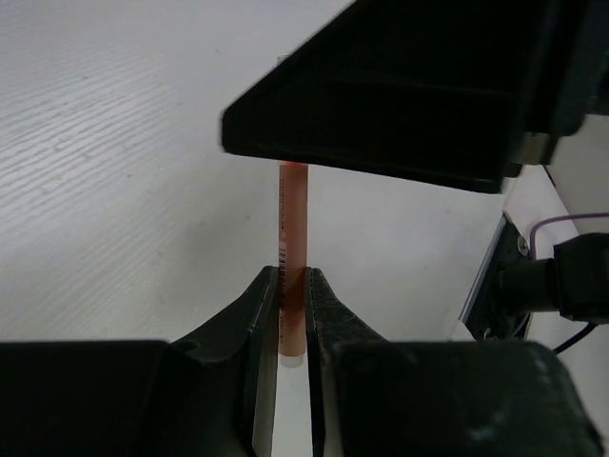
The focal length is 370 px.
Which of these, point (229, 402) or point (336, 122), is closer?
point (229, 402)

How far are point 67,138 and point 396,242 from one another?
0.919 ft

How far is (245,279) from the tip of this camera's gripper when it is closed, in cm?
11.7

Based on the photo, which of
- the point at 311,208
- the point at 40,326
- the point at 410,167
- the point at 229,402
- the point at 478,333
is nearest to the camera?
the point at 229,402

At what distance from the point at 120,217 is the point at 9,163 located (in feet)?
0.191

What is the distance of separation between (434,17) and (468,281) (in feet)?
1.269

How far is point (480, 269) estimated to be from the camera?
0.452 metres

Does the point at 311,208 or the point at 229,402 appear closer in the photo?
the point at 229,402

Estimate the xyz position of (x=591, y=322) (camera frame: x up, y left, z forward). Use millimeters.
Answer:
(-89, -287, 372)

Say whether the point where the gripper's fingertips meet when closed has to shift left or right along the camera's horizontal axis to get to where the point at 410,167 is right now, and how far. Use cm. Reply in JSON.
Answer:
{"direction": "right", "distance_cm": 3.5}

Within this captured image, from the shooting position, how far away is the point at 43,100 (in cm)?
20.5

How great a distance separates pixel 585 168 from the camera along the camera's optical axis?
23.96 inches

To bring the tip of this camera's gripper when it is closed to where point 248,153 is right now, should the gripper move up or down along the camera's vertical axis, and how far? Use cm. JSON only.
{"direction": "up", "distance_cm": 4.0}

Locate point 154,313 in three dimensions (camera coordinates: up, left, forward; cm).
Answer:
(-4.7, 9.0, 21.9)

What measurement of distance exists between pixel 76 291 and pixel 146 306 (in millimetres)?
37

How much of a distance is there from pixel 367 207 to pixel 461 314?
170mm

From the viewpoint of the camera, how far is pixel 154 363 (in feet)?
0.117

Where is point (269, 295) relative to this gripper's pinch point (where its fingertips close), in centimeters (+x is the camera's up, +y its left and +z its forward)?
(-0.2, 0.5, -3.9)

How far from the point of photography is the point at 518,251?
508mm

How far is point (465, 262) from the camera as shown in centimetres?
43.6

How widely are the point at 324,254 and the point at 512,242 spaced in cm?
33.2

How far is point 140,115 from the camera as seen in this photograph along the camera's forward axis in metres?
0.236

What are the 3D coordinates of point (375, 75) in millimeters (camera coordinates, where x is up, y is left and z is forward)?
(44, -19, 102)

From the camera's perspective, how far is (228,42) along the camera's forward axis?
0.290 m

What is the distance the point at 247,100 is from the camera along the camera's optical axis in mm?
107

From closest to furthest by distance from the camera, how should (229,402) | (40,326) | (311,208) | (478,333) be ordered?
(229,402) < (40,326) < (311,208) < (478,333)

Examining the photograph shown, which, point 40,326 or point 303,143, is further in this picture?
point 40,326
